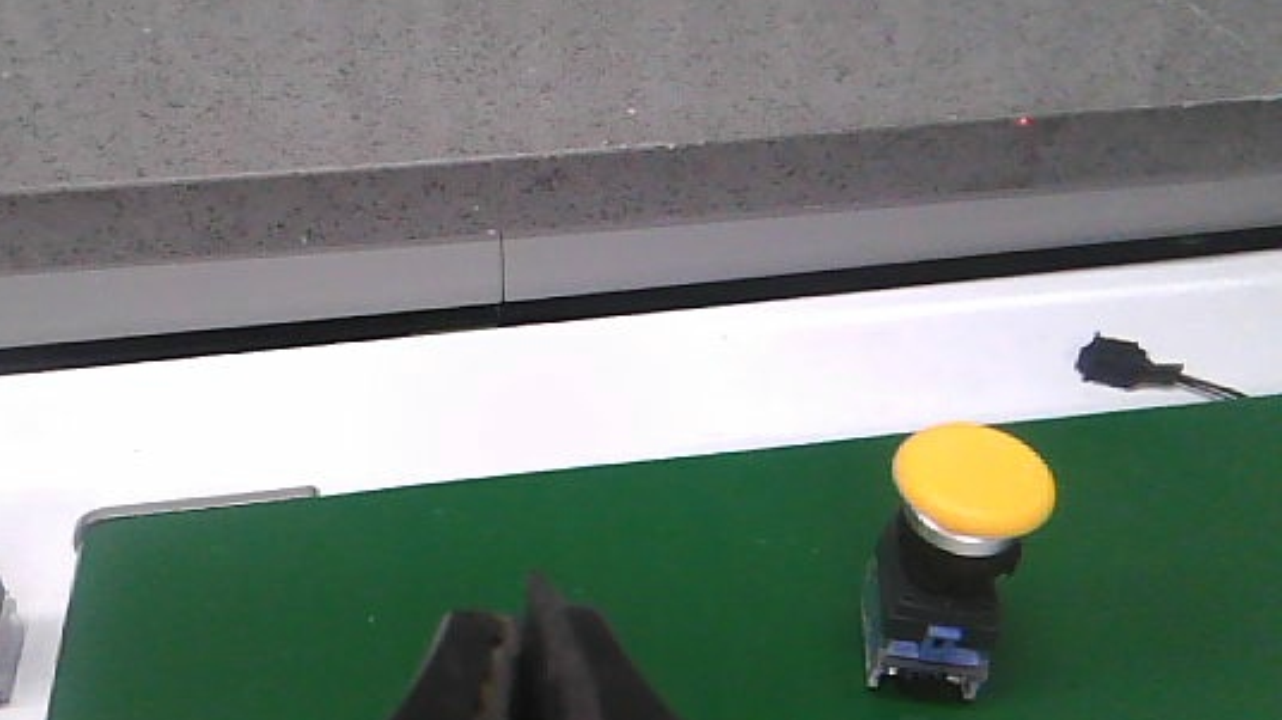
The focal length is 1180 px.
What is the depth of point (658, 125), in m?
0.526
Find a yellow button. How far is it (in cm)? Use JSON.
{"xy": [977, 479], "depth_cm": 31.3}
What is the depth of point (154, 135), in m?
0.521
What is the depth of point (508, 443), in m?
0.514
